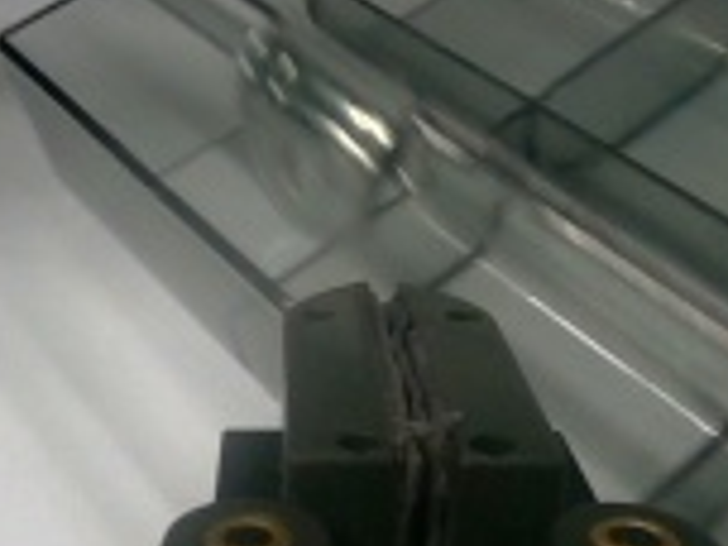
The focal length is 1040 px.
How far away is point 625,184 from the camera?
0.535 ft

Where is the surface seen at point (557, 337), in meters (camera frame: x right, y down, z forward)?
(0.031, 0.011, 0.171)

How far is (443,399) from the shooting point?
0.08 metres

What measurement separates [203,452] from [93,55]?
0.231ft

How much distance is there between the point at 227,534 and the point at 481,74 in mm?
120

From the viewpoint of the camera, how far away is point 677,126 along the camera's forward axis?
0.20m

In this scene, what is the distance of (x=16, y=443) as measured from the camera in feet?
0.56

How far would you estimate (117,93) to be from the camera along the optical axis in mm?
187

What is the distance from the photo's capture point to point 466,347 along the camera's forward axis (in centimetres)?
9.2

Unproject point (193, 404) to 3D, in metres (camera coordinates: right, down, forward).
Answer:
(-0.029, 0.022, 0.172)

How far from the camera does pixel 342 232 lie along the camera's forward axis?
0.19m

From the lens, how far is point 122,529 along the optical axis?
158 millimetres

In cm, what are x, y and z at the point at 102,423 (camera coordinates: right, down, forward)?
(-4.4, 2.6, 17.2)

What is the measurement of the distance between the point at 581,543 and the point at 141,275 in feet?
0.45

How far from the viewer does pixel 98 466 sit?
16.6cm
